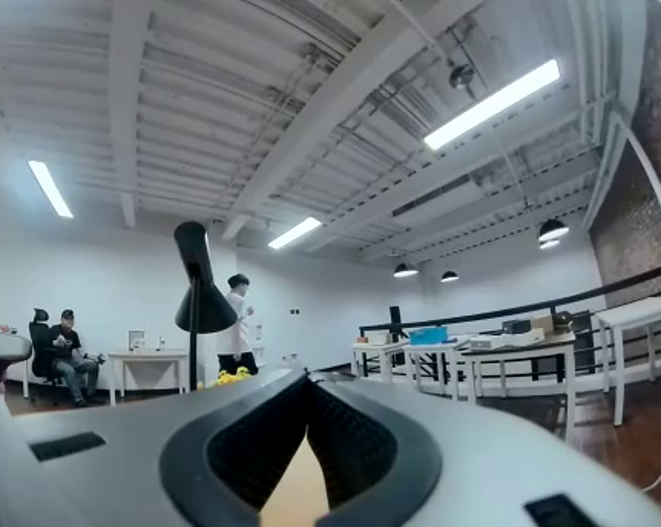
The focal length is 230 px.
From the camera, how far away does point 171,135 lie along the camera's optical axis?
72.14 inches

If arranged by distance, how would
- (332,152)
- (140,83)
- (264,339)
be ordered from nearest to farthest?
(140,83) < (332,152) < (264,339)

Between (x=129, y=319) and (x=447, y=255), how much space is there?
6460 millimetres

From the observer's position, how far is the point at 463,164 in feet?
8.236

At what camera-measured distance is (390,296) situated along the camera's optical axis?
19.477 ft

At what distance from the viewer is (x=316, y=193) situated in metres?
3.309

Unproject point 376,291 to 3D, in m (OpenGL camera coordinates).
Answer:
(1.174, -0.723, -5.884)

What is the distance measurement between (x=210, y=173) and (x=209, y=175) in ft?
0.148

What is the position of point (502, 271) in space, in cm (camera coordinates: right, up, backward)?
(368.8, -19.3, -444.9)

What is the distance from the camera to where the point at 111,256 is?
261.6cm

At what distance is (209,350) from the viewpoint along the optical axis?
317.4 cm

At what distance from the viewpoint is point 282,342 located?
4.216 m

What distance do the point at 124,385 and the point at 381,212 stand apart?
4610mm

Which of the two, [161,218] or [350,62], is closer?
[350,62]

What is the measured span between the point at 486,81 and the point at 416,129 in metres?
0.852

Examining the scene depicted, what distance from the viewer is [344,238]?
5.137 meters

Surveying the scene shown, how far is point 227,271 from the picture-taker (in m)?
3.673

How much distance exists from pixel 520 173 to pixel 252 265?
186.32 inches

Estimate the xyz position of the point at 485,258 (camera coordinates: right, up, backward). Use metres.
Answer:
(3.439, 0.106, -4.720)

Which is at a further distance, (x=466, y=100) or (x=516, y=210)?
(x=516, y=210)

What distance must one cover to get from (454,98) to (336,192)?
76.39 inches

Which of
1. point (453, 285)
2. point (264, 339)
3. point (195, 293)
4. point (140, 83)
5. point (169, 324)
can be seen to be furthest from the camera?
point (453, 285)
